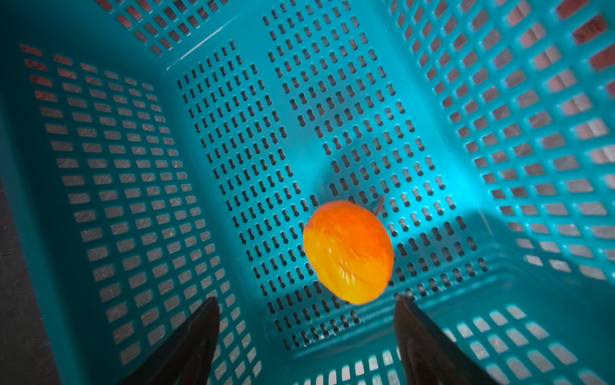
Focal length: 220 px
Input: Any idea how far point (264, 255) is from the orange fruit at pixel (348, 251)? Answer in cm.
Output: 9.1
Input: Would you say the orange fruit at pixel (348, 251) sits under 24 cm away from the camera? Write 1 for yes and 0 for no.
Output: 1
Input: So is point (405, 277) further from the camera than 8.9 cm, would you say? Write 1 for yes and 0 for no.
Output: 1
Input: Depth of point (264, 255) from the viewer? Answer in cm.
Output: 18.6
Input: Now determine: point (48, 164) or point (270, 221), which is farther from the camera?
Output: point (270, 221)
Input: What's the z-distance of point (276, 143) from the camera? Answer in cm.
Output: 18.9
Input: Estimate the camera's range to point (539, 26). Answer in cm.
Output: 8.5
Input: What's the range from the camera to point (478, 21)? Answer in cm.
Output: 10.5
